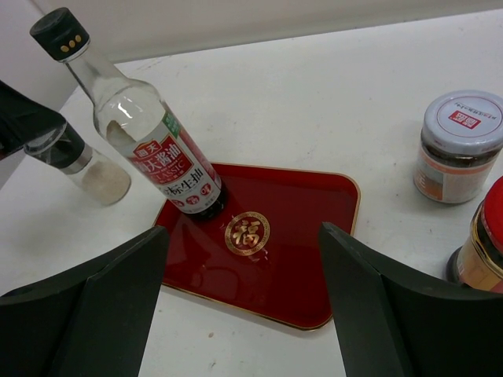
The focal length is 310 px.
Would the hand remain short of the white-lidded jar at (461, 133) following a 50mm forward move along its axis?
yes
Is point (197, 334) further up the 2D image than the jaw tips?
no
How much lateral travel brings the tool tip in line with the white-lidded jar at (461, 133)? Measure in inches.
right by 6.6in
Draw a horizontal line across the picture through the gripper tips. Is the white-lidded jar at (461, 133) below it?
no
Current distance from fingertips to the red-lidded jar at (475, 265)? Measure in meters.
0.158m
